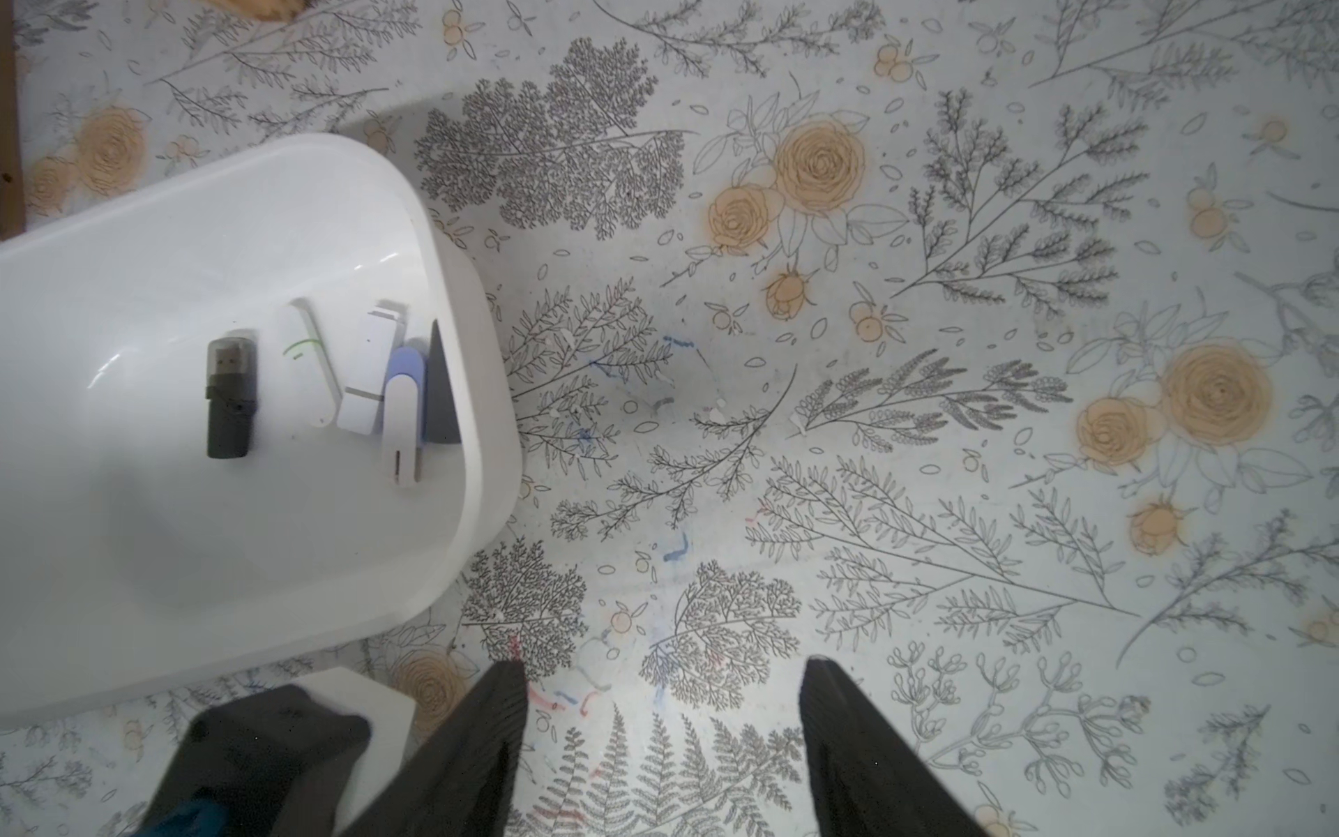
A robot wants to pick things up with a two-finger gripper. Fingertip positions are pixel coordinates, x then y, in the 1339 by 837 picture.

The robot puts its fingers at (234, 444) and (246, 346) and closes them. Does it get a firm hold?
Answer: No

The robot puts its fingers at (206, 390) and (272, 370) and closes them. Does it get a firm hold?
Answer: Yes

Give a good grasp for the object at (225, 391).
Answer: [[204, 402], [277, 389]]

